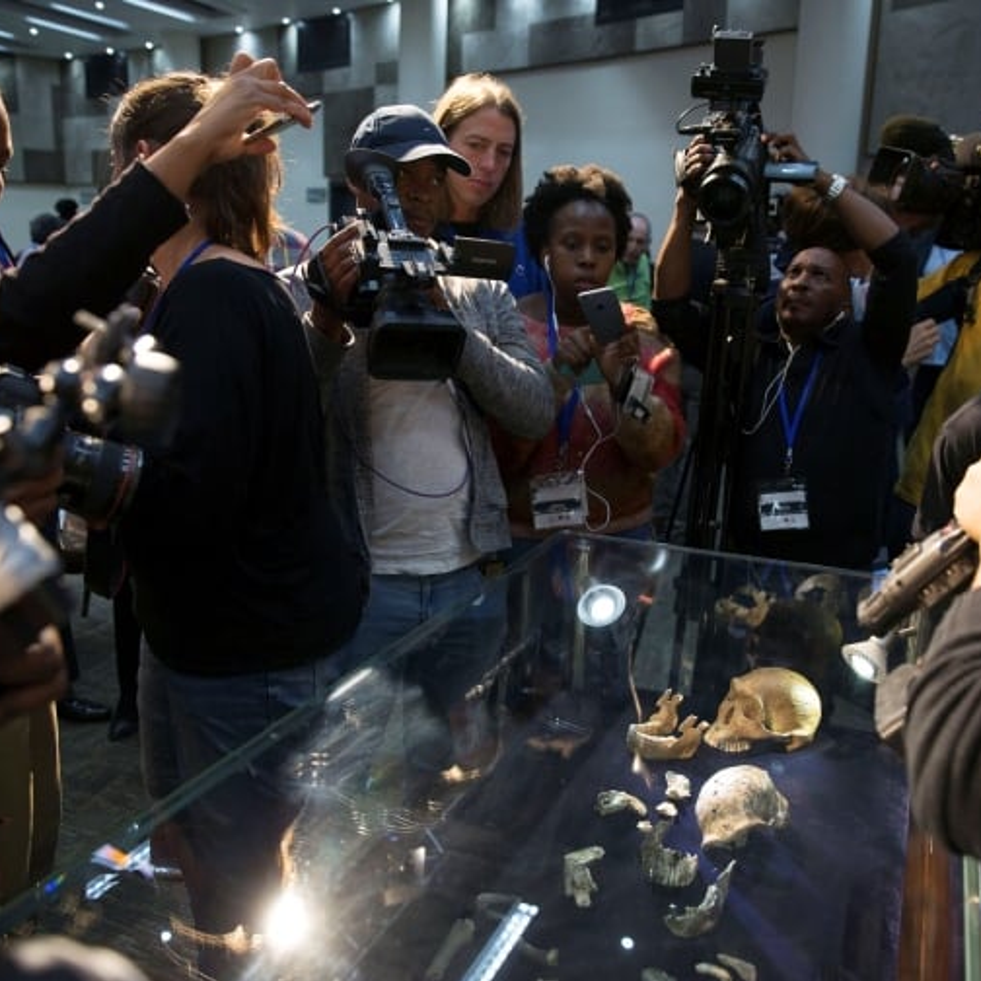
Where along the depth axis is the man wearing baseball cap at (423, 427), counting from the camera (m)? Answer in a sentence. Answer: In this image, the depth of the man wearing baseball cap at (423, 427) is roughly 1.61 m.
